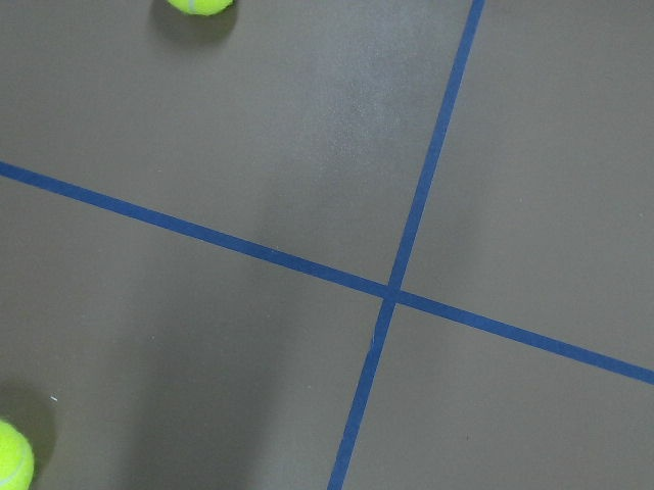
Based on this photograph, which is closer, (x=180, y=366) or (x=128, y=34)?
(x=180, y=366)

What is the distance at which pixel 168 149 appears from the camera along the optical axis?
1.193 ft

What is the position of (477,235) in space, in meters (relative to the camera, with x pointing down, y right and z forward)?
(-0.006, 0.118, 0.371)

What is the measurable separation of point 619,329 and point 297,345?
25.2cm

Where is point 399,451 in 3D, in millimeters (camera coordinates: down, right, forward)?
(152, 52, 343)

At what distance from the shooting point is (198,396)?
0.339 meters

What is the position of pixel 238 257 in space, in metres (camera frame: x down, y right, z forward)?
(0.011, -0.067, 0.355)

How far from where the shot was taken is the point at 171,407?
0.336 meters

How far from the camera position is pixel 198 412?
337 millimetres

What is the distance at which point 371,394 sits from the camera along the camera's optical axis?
348mm

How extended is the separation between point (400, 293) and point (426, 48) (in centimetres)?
20.4

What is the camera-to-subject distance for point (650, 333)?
1.212 ft

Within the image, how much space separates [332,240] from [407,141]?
101 millimetres

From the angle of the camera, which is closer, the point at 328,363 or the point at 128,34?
the point at 328,363

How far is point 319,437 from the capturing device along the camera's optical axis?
34.1 cm

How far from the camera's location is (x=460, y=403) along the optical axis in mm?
351

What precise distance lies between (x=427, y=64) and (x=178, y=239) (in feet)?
0.804

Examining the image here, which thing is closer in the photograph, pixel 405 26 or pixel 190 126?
pixel 190 126

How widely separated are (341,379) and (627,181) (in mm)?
284

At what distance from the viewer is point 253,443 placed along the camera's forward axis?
33.7 centimetres

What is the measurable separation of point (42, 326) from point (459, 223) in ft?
1.048
